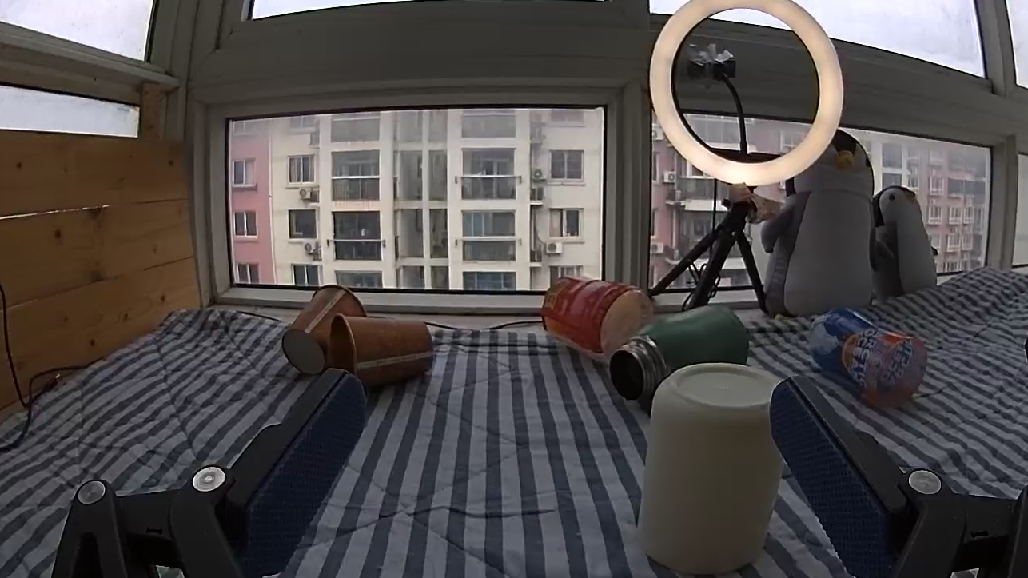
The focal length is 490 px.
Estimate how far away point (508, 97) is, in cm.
69.8
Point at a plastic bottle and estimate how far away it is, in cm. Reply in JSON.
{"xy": [870, 359], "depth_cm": 36.2}
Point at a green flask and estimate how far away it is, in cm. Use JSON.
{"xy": [683, 351], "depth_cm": 39.8}
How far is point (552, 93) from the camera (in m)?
0.697
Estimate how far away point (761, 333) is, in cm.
57.5
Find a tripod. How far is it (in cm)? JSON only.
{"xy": [723, 240], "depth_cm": 63.9}
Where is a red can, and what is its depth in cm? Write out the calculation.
Pixel: (595, 315)
Edge pixels: (578, 348), (612, 282)
Size in pixels = √((612 − 578)² + (348 − 282)²) = 74 px
Physical size ≈ 7.6 cm
Depth = focal length × physical size ÷ size in pixels = 490 × 7.6 ÷ 74 = 50.3 cm
